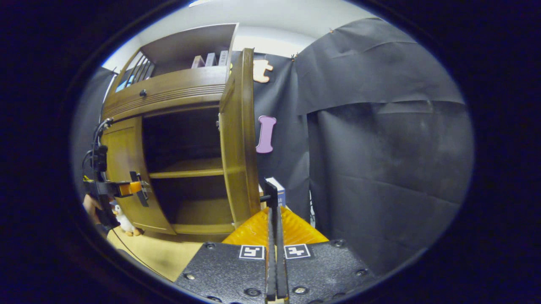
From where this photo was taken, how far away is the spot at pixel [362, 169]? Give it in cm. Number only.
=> 52.5
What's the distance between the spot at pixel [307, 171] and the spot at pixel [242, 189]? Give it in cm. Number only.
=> 92.2
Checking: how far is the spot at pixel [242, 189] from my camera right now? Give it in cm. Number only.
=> 14.4
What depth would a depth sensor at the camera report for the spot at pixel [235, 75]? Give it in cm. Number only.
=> 12.8
